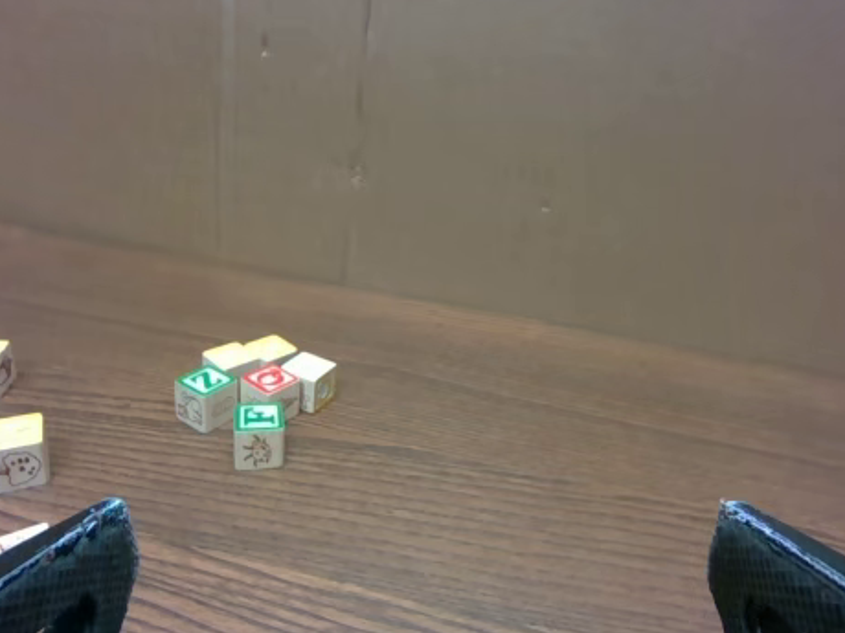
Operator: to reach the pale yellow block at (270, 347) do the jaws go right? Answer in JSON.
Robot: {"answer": false}
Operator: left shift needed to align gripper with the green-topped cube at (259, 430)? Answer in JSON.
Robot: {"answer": true}
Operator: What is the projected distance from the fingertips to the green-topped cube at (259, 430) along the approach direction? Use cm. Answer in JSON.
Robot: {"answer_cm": 23}
